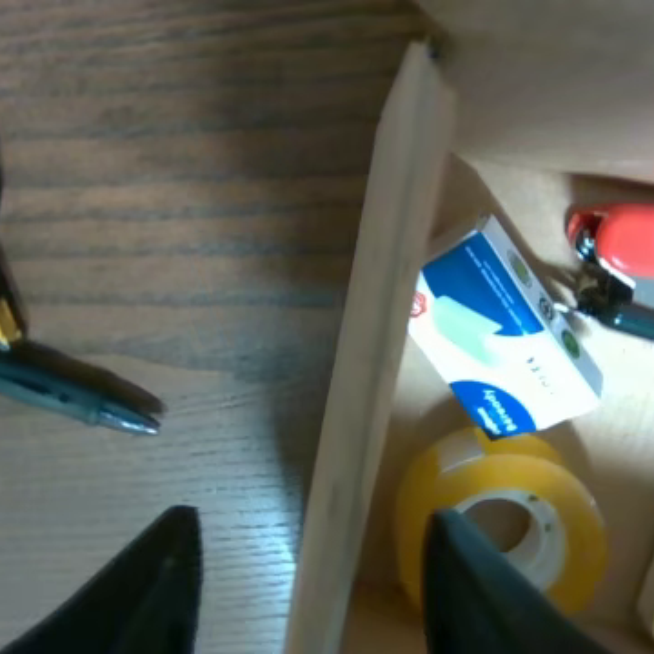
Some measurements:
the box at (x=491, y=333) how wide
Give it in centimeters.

3.3

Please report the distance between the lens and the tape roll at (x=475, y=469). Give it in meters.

0.154

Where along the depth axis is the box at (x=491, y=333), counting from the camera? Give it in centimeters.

14.2

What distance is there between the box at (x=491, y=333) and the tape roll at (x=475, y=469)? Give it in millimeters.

37

